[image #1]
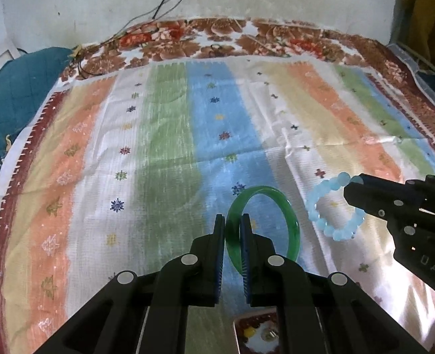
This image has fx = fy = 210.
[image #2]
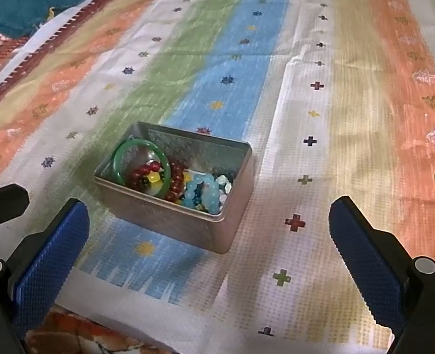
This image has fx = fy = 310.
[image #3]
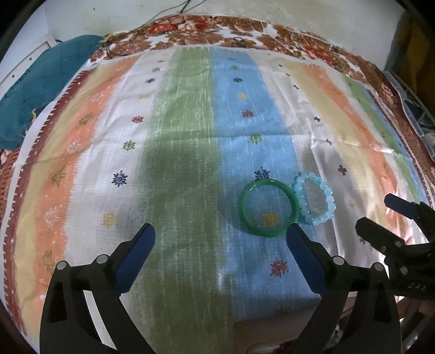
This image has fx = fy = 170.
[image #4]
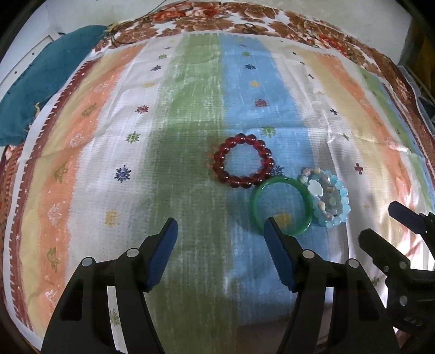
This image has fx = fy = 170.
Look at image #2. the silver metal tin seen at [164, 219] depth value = 29.2 cm
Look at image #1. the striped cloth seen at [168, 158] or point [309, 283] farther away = the striped cloth seen at [168, 158]
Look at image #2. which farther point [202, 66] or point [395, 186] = point [202, 66]
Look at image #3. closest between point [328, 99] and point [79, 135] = point [79, 135]
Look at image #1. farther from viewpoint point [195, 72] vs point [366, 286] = point [195, 72]
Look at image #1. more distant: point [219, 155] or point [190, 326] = point [219, 155]
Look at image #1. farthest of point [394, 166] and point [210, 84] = point [210, 84]
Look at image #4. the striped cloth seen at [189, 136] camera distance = 20.8 cm
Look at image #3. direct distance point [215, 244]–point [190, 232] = 3.0 cm
